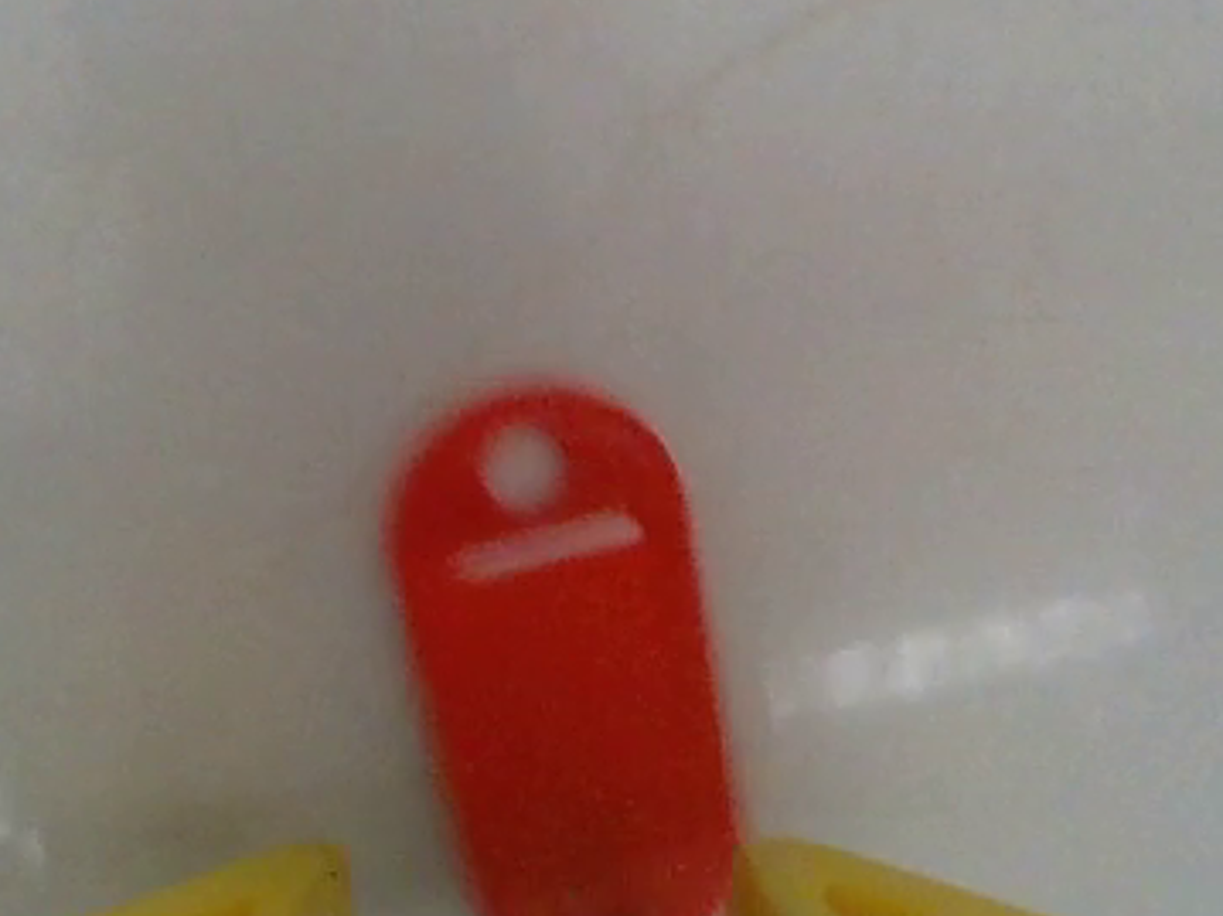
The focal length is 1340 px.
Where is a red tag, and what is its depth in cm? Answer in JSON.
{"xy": [539, 546], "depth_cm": 9.4}
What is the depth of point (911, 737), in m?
0.11
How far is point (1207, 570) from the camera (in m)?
0.11
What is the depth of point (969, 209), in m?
0.10
